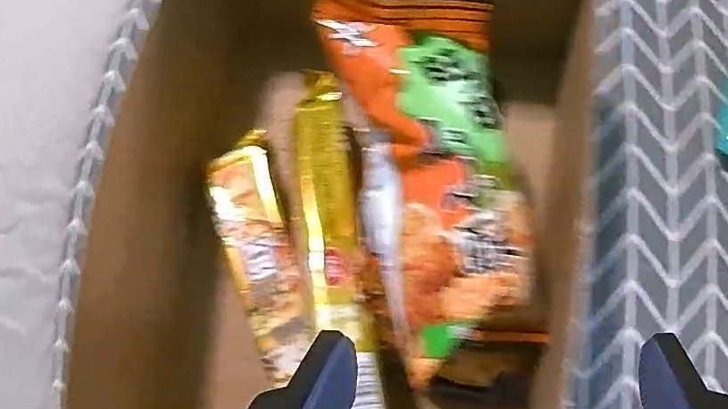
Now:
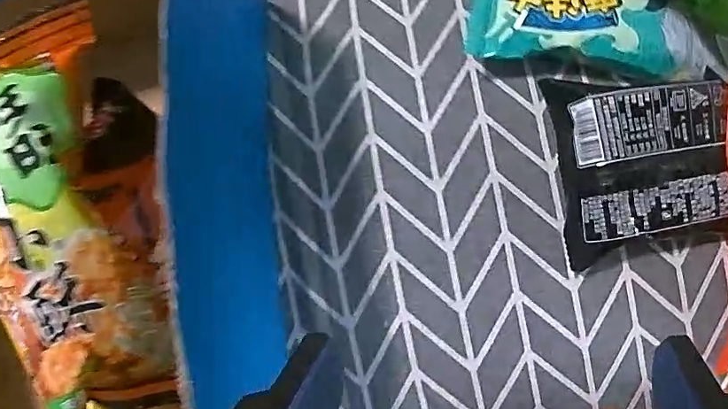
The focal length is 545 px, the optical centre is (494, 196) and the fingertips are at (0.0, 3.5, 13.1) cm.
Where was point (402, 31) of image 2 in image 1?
[661, 114]
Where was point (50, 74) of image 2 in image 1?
[480, 56]
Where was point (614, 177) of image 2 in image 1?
out of view
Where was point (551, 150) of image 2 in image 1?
out of view
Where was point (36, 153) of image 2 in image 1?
[495, 117]
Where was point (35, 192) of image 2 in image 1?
[490, 148]
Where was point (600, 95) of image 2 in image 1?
out of view
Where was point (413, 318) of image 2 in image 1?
[635, 334]
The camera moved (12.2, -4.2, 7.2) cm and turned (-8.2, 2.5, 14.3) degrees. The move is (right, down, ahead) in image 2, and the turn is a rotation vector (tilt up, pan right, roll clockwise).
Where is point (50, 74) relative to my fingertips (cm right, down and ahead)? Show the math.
In image 1: (480, 56)
Lens distortion: too large to triangulate
Estimated depth ≈ 13.9 cm
Right of the camera ≈ -15.5 cm
Down from the camera ≈ -4.3 cm
Offset = (right, down, depth) - fingertips = (-15.5, -4.3, 13.9) - (0.0, 3.5, 13.1) = (-15.5, -7.8, 0.8) cm
Is that point where the fingertips would close? no
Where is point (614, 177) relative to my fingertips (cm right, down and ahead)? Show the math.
In image 1: out of view, so can't triangulate
Estimated depth ≈ 23.9 cm
Right of the camera ≈ 5.4 cm
Down from the camera ≈ -0.9 cm
Offset = (right, down, depth) - fingertips = (5.4, -0.9, 23.9) - (0.0, 3.5, 13.1) = (5.4, -4.4, 10.8) cm
Is that point where the fingertips would close? no
